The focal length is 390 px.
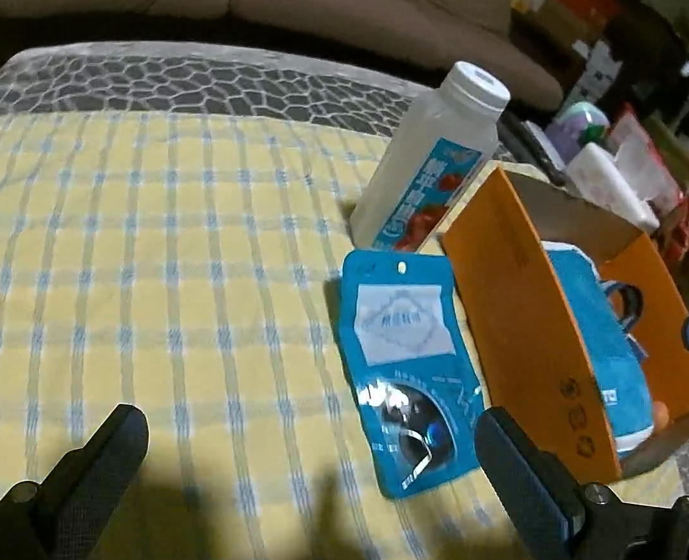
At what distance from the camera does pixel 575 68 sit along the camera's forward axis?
1.236 m

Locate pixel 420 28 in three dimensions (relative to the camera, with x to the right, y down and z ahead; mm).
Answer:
(230, -716, 947)

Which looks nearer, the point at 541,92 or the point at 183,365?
the point at 183,365

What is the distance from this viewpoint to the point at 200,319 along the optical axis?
0.726ft

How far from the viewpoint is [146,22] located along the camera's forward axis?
26.69 inches

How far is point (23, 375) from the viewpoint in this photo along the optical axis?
0.519 feet

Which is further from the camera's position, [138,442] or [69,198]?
[69,198]

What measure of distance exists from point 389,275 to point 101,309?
185mm

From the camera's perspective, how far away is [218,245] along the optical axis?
0.257 metres

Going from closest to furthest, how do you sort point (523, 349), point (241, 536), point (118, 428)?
point (118, 428), point (241, 536), point (523, 349)

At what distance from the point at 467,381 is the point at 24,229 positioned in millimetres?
328

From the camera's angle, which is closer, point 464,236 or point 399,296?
point 399,296

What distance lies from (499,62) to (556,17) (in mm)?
1067

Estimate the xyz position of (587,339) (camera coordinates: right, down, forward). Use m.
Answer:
(0.213, 0.049, 0.293)

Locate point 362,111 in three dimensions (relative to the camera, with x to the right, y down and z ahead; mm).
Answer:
(24, -204, 450)

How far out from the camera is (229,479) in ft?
0.582

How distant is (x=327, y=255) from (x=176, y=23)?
2.659 feet

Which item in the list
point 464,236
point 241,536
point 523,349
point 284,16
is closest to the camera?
point 241,536

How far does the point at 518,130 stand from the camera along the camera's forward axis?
609 millimetres

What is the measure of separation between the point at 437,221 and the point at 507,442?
21.9 centimetres

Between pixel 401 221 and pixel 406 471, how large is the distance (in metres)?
0.168

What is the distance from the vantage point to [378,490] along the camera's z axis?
20.2 centimetres

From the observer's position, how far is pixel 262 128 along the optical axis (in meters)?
0.346
